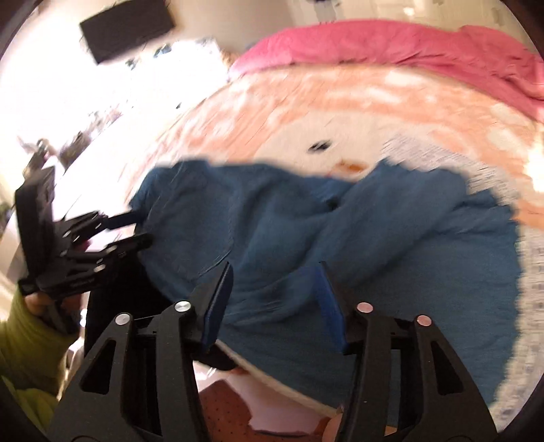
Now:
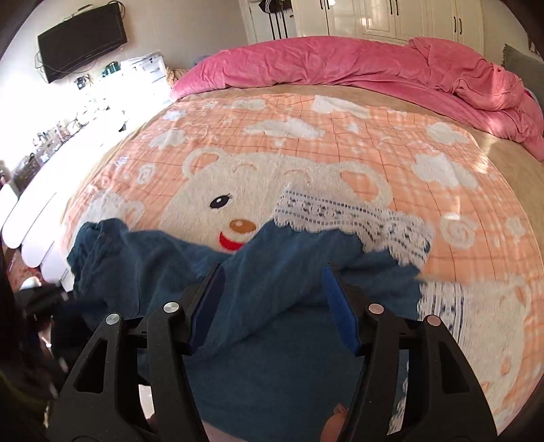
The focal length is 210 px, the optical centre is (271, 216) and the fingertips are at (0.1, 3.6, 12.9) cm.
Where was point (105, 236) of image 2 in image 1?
[186, 172]
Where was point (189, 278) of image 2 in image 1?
[305, 206]
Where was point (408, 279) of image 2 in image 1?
[505, 219]
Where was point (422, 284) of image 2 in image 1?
[516, 225]
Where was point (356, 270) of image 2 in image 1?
[467, 205]
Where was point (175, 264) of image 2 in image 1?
[287, 192]
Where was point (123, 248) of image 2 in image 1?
[209, 184]
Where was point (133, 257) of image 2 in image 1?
[228, 189]
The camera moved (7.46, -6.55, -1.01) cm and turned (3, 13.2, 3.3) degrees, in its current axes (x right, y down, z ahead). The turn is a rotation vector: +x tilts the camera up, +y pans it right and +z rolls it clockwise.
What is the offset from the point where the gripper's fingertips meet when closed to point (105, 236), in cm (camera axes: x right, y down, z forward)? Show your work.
Match in image 1: (186, 172)
Lens distortion: too large to triangulate
Depth by eye ≈ 22.7 cm
Right of the camera ≈ -23.6 cm
Down from the camera ≈ 2.8 cm
From the fingertips = (right, down, depth) - fingertips = (-23.6, 2.8, 22.7) - (0.1, 3.6, 12.9) = (-23.7, -0.8, 9.8) cm
If I closed now, would that point be between the fingertips? no
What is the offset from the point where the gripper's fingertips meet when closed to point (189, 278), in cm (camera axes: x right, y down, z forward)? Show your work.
Match in image 1: (305, 206)
Lens distortion: too large to triangulate
Depth by eye ≈ 20.9 cm
Right of the camera ≈ -9.0 cm
Down from the camera ≈ 6.7 cm
From the fingertips = (right, down, depth) - fingertips = (-9.0, 6.7, 20.9) - (0.1, 3.6, 12.9) = (-9.1, 3.1, 8.0) cm
If I closed now, would that point be between the fingertips? no
